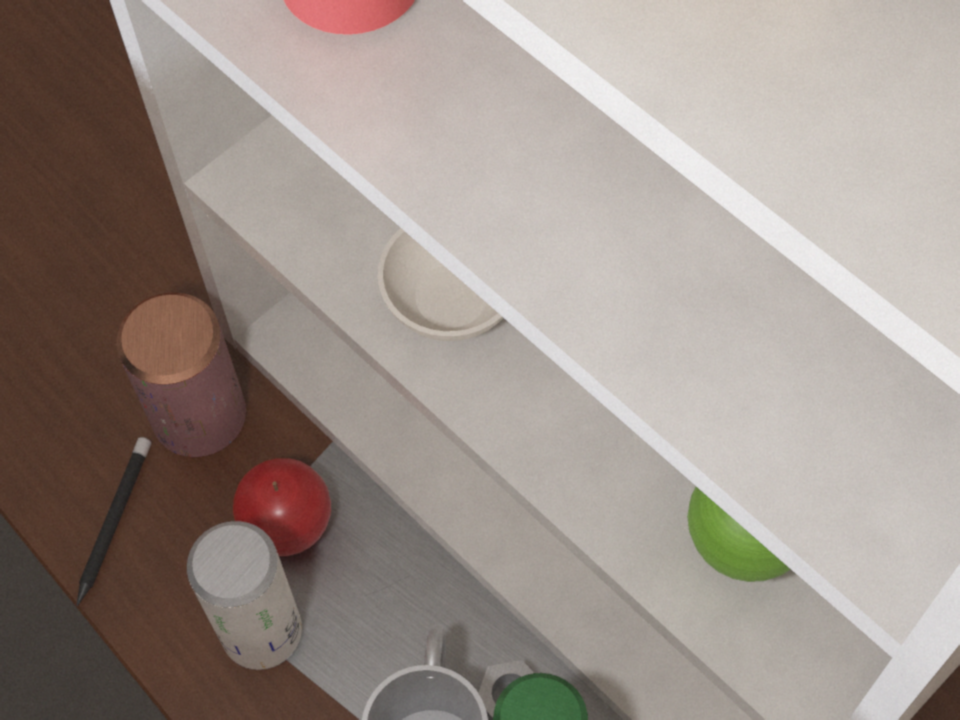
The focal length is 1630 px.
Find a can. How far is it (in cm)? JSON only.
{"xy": [182, 373], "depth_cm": 101.9}
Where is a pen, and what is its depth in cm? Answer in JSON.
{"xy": [113, 517], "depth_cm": 109.6}
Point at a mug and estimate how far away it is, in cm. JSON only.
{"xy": [426, 690], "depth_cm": 99.6}
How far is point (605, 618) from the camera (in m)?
1.051
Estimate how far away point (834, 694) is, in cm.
82.4
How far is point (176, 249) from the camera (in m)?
1.202
